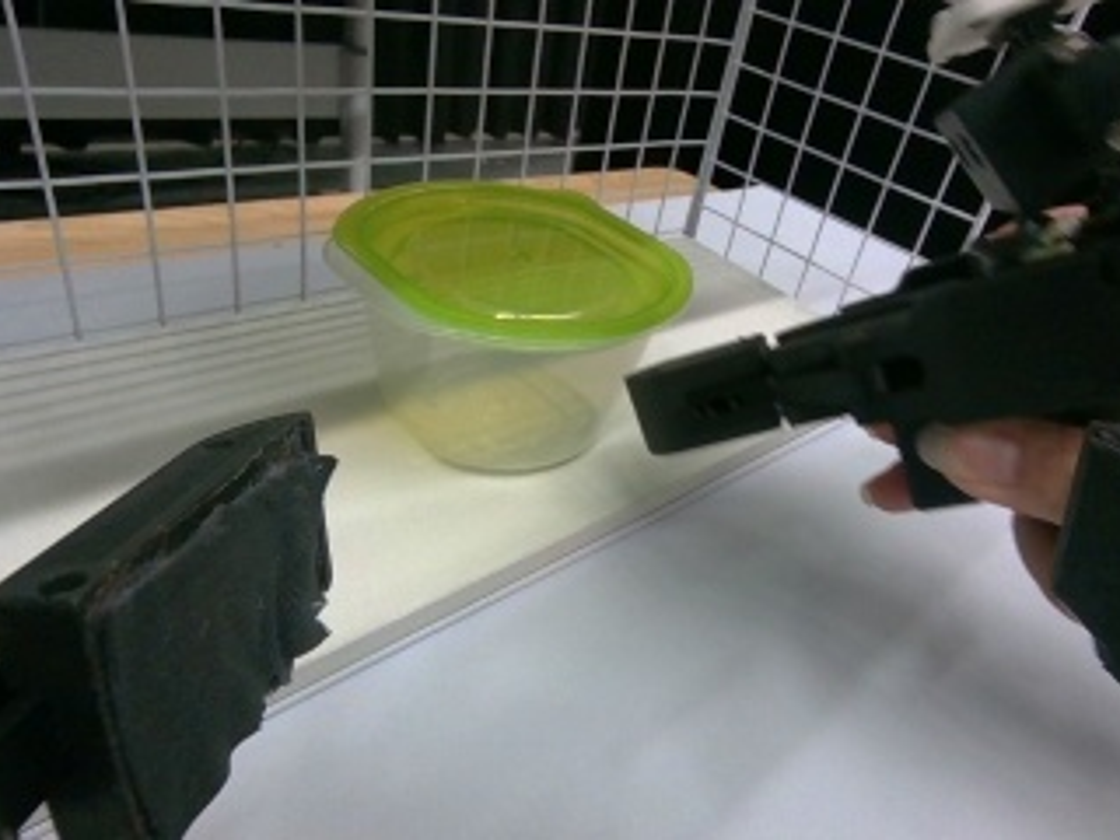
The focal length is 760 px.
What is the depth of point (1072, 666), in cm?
24.8
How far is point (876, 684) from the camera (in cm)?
22.4
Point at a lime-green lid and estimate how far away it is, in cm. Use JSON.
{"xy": [509, 264], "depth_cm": 23.9}
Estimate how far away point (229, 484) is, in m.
0.07
